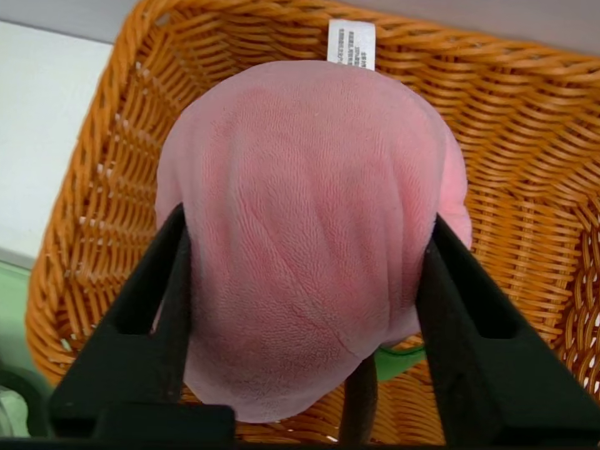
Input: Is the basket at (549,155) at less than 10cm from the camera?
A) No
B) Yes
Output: A) No
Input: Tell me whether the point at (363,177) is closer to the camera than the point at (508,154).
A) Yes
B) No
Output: A) Yes
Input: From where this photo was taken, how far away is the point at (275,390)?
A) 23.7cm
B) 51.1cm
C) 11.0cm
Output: C) 11.0cm
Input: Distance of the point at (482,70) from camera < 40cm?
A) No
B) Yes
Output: B) Yes
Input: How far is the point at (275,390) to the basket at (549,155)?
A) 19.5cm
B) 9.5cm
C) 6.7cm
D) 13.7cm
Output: A) 19.5cm
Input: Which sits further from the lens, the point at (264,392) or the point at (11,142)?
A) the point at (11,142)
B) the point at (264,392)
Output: A) the point at (11,142)
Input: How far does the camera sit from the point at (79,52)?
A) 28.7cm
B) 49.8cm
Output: A) 28.7cm
